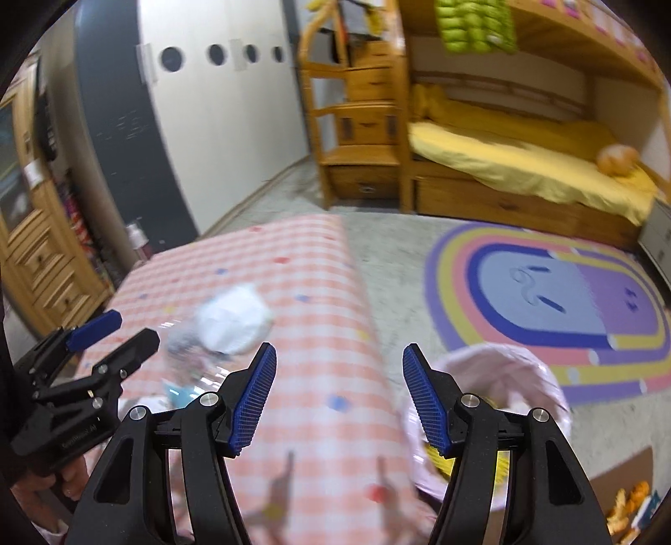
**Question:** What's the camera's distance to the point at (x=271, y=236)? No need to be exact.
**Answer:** 16 inches

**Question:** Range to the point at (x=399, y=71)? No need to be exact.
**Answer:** 31 inches

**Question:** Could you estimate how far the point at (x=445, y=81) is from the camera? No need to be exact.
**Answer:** 64 inches

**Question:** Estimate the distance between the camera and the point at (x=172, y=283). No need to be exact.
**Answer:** 14 inches

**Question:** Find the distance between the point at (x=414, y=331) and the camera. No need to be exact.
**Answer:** 29 inches

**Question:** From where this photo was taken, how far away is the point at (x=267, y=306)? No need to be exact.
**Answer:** 11 inches

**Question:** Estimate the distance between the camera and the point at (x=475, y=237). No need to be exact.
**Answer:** 41 inches

